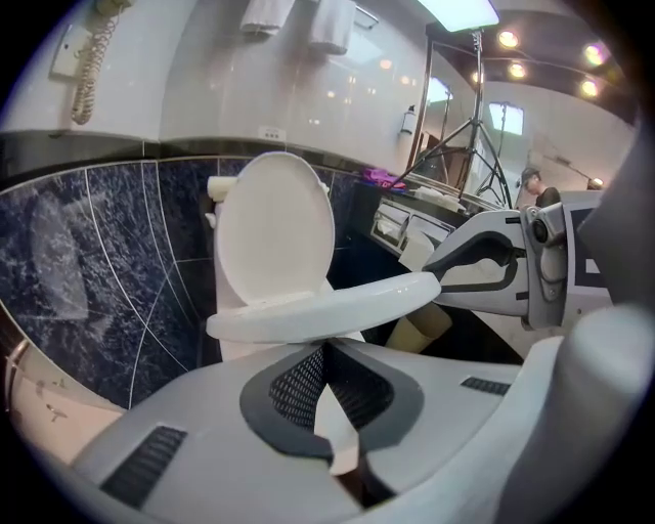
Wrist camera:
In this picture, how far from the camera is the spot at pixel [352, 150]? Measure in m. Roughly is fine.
0.61 meters
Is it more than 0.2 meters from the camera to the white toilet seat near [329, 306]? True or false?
False
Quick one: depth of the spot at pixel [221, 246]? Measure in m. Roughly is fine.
0.36 meters
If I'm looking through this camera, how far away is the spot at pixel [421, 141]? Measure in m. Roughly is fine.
0.70 meters
